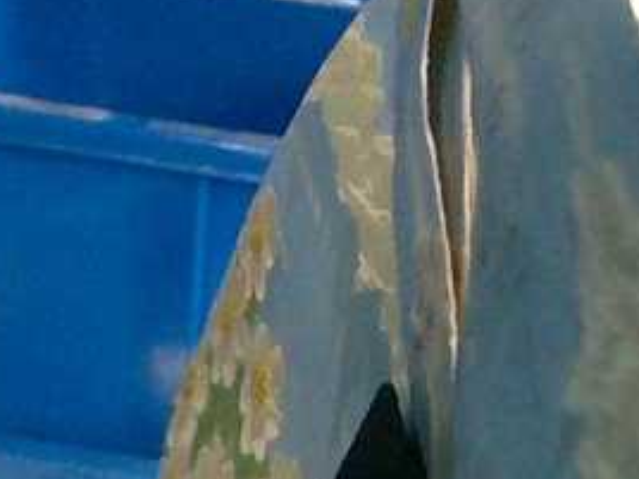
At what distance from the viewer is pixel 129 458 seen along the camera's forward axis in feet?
1.295

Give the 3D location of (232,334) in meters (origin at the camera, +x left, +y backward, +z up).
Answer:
(0.016, -0.175, -0.017)

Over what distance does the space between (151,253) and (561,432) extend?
0.987 ft

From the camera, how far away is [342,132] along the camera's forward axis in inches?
5.49

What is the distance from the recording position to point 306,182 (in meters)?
0.149

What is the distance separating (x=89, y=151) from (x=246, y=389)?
0.199 metres

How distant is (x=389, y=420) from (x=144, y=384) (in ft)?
0.985

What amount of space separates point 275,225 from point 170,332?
21.5 cm

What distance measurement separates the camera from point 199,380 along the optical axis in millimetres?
188

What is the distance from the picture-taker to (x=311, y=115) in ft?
0.496

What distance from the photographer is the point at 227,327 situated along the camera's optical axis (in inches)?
6.96

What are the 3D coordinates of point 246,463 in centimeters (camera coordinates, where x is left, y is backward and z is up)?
(1.2, -15.5, -3.6)

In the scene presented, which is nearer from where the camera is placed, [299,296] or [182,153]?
[299,296]

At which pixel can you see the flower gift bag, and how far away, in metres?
(528, 320), 0.072 metres

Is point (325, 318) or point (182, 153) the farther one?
point (182, 153)

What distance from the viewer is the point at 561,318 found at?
0.221 ft

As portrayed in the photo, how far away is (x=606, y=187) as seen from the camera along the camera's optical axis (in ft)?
0.220
